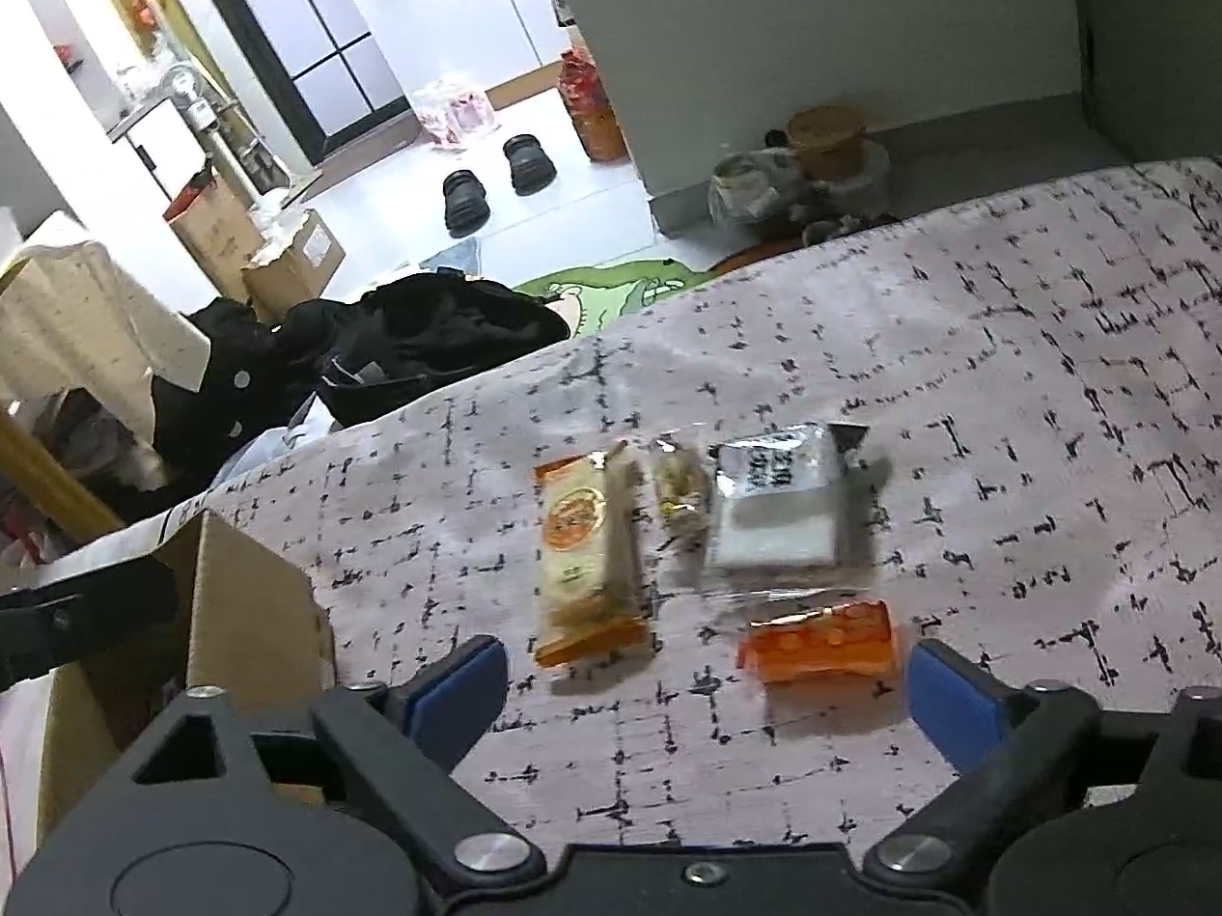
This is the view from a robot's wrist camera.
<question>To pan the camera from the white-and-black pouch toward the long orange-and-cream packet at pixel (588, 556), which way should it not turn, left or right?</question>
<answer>right</answer>
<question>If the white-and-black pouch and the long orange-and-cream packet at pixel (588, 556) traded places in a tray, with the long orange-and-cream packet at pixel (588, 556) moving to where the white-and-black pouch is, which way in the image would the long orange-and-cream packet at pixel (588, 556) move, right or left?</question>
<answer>right</answer>
